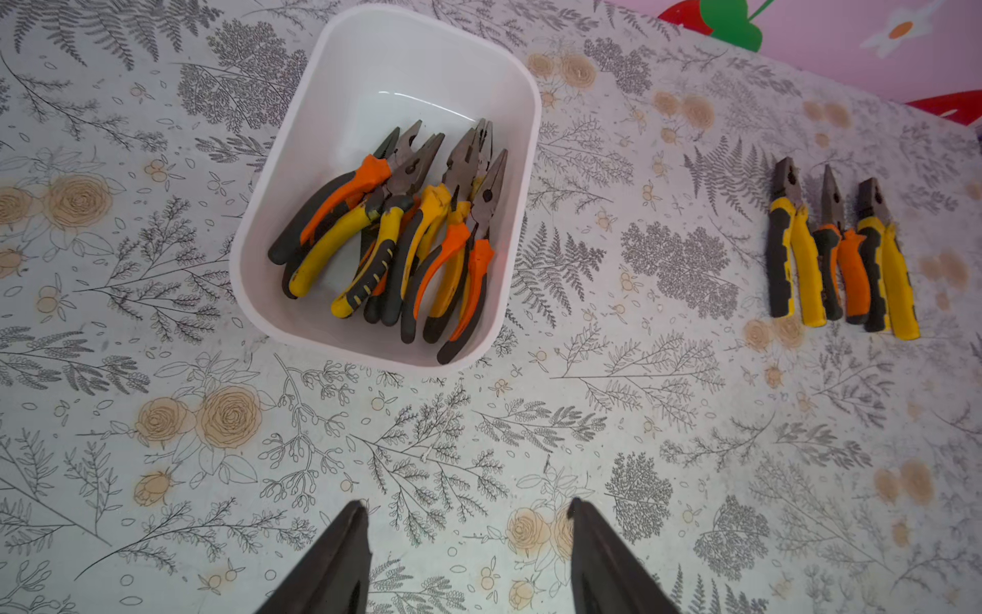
(1) so is the white storage box at [298, 160] left of the tool tip or what
Write 1 for yes and 0 for no.
Solution: 1
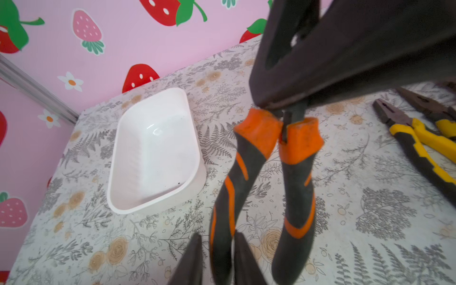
(2) so is the storage box at [153, 147] left of the tool tip or what
Write 1 for yes and 0 for no.
Solution: 1
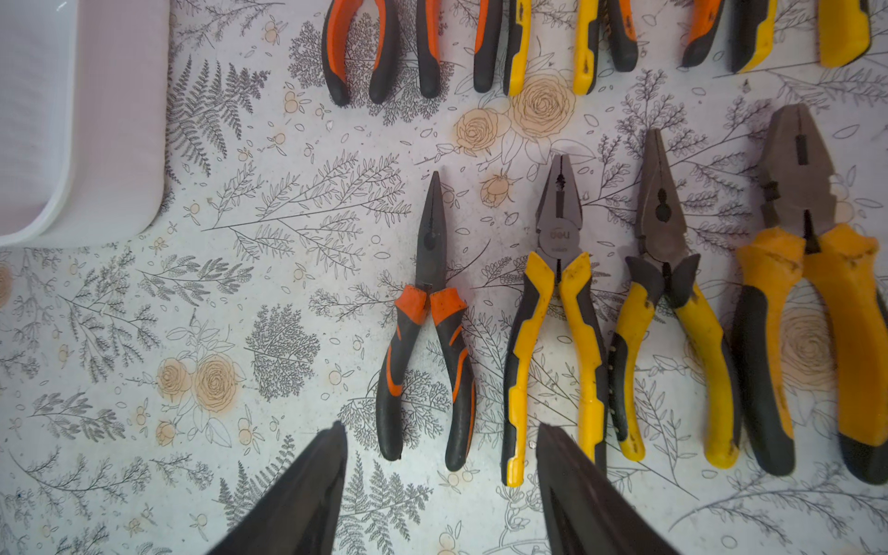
(3) so is the yellow-and-black pliers at [584, 335] left of the tool tip or what
Write 1 for yes and 0 for no.
Solution: 0
